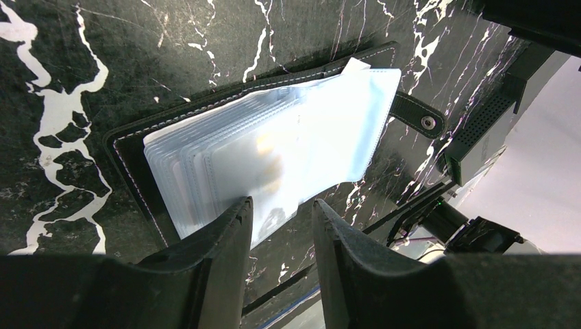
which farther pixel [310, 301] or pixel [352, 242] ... Pixel [310, 301]
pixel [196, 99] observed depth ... 0.122 meters
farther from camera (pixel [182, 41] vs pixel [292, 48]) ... Pixel [292, 48]
